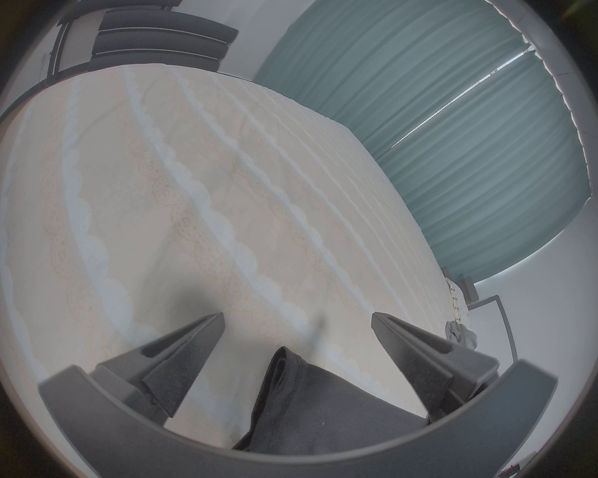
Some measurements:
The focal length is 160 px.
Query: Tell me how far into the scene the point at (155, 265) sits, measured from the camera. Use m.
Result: 0.072 m.
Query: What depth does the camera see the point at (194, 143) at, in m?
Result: 0.127 m.
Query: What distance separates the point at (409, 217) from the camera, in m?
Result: 0.762 m.
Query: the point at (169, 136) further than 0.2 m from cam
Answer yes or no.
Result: No.
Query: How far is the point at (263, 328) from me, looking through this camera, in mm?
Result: 98 mm.
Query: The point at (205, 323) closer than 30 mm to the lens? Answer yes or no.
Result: No.
